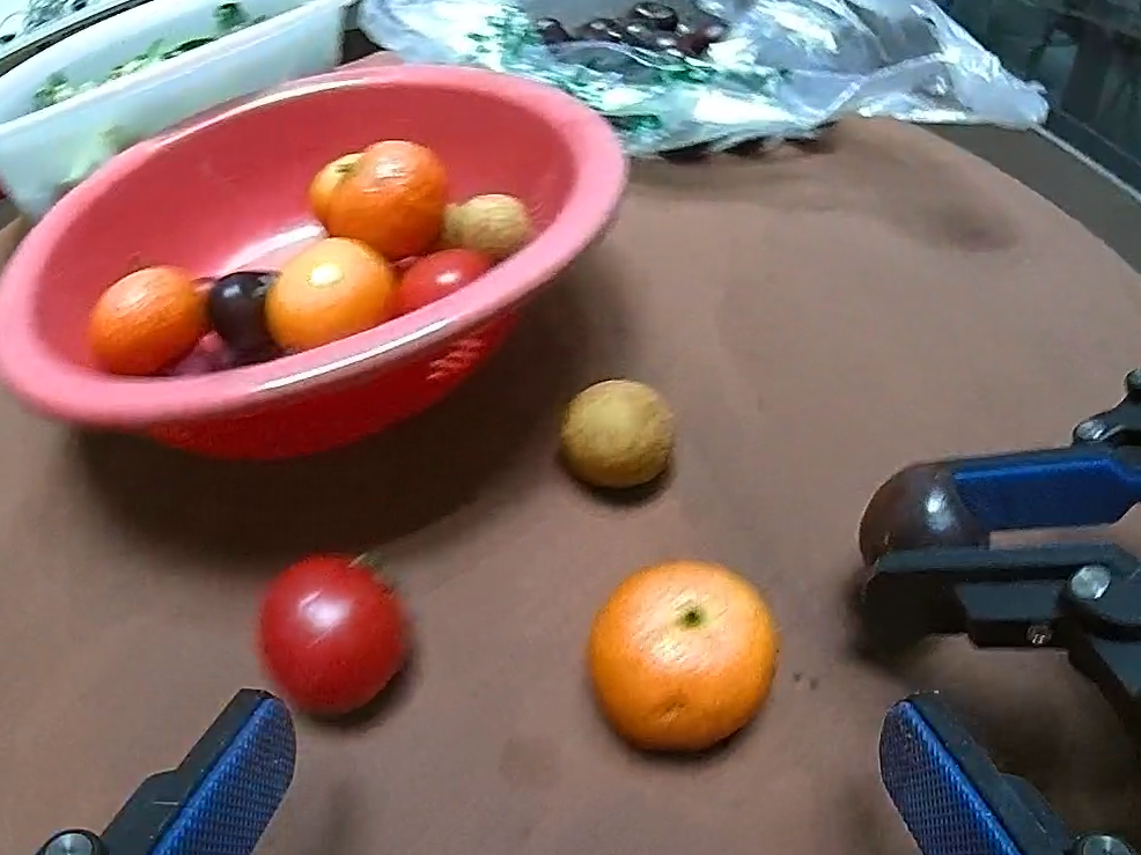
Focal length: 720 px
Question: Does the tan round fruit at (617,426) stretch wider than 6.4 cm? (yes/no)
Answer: no

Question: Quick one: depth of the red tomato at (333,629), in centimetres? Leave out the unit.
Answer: 13.3

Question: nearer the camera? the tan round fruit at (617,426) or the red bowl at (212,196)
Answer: tan round fruit

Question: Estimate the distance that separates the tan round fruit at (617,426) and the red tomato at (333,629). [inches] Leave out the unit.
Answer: 3.2

